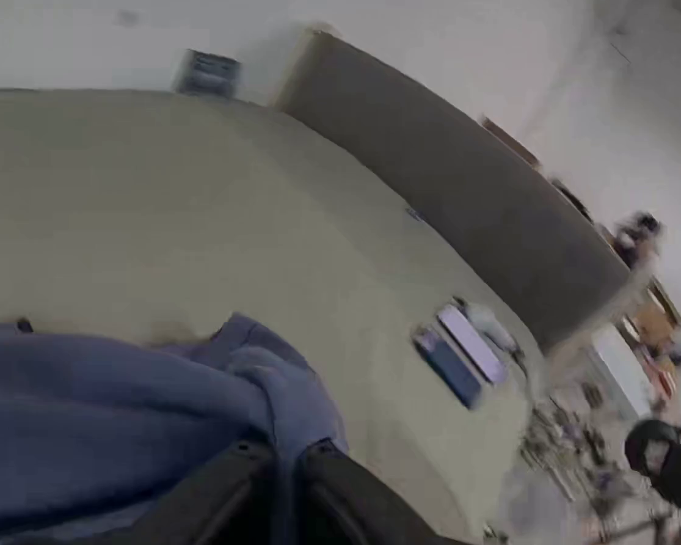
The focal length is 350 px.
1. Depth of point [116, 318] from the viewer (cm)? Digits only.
28.8
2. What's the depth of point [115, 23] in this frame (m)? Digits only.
0.579
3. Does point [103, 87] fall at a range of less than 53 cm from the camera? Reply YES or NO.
NO.
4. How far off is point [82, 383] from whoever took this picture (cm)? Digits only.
16.2
